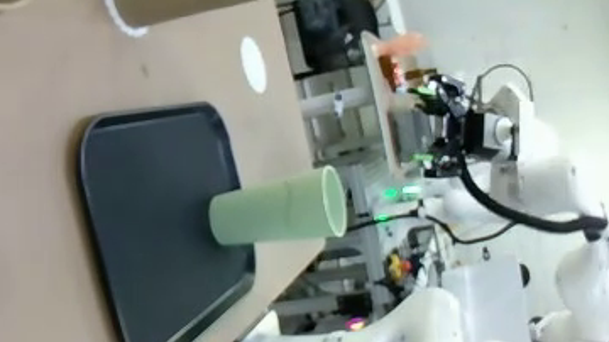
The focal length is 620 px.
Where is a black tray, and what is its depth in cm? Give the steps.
Pixel: (153, 165)
Endpoints: (142, 113), (196, 335)
Size in the image = √((196 - 142)² + (335 - 113)²) = 228 px
Physical size ≈ 25.7 cm
Depth = focal length · physical size / size in the image = 620 · 25.7 / 228 = 69.9 cm
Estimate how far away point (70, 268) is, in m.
0.525
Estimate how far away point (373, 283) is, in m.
2.525
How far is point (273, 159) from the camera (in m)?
1.040
